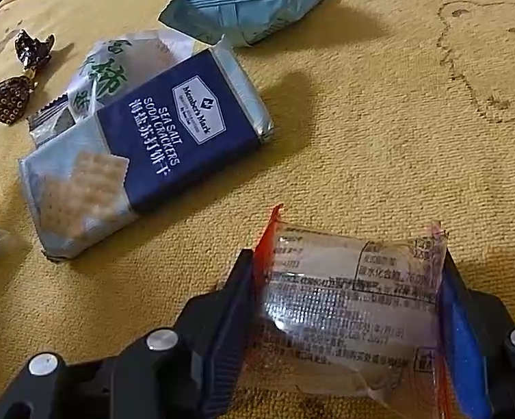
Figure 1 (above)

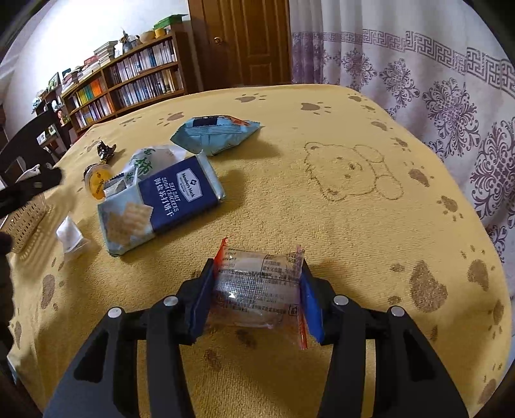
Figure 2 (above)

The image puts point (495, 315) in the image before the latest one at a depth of 80 mm.
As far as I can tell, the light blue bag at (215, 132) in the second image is 191 mm from the camera.
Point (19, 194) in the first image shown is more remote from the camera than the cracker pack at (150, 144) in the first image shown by 53 mm.
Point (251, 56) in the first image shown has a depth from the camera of 221 mm.
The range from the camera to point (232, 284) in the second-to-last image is 102 mm.
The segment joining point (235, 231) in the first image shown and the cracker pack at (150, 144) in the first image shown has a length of 52 mm.
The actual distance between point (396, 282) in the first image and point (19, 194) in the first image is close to 219 mm.
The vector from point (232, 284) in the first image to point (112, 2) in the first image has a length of 358 mm.
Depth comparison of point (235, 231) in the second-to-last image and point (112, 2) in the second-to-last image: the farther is point (112, 2) in the second-to-last image.
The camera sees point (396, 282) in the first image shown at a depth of 98 mm.
